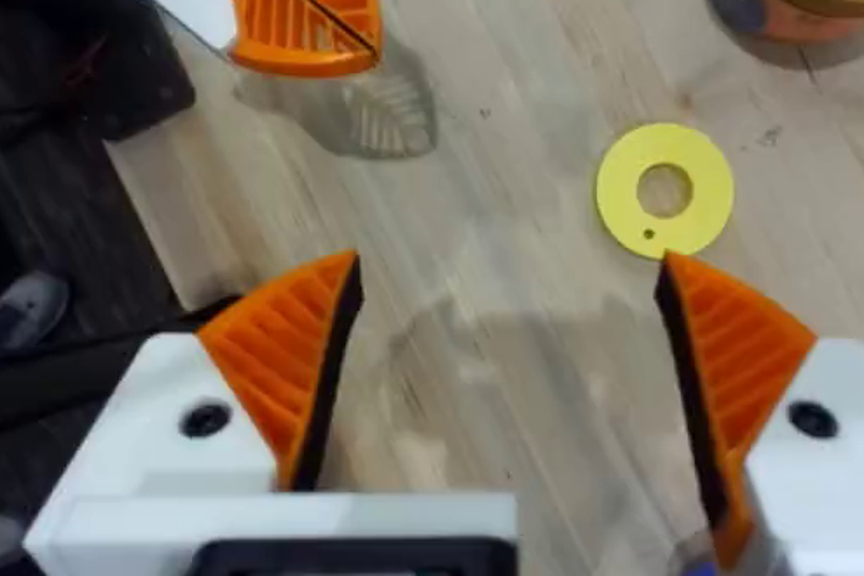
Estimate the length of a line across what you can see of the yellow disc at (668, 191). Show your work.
True span ~ 8.7 cm
Edges: (597, 191), (732, 191)
Span in pixels = 732 - 597 = 135 px
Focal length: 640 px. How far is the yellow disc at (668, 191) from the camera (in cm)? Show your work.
Distance from the camera = focal length * true span / span in pixels = 640 * 8.7 / 135 = 41.2 cm
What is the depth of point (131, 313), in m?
1.254
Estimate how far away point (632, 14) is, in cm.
43.5
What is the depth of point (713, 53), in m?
0.433
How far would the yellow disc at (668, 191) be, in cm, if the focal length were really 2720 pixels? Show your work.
Distance from the camera = focal length * true span / span in pixels = 2720 * 8.7 / 135 = 175.3 cm
